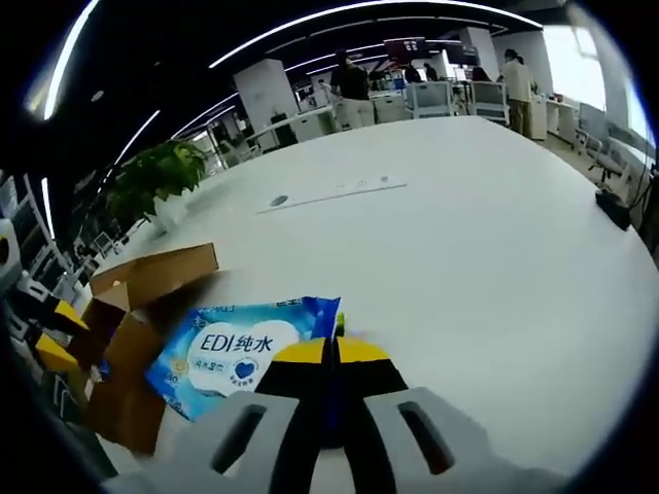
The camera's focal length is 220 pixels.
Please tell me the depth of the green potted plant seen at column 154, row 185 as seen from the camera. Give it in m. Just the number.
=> 0.462
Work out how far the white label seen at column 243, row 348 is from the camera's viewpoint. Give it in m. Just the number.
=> 0.142
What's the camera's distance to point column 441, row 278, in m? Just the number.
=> 0.185
